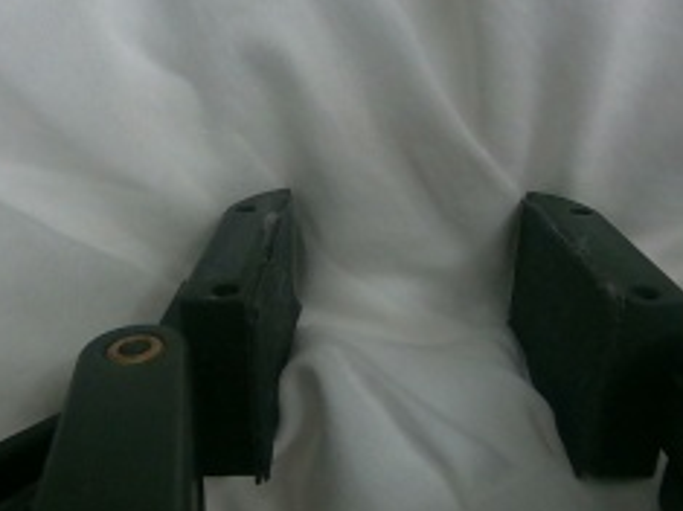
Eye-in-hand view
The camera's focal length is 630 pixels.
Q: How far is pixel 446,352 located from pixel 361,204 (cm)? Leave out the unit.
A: 3.2
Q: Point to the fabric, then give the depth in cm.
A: 417,65, 12.0 centimetres
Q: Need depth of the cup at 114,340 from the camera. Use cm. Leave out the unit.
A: no cup visible
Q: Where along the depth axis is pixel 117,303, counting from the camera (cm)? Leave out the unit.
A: 11.3
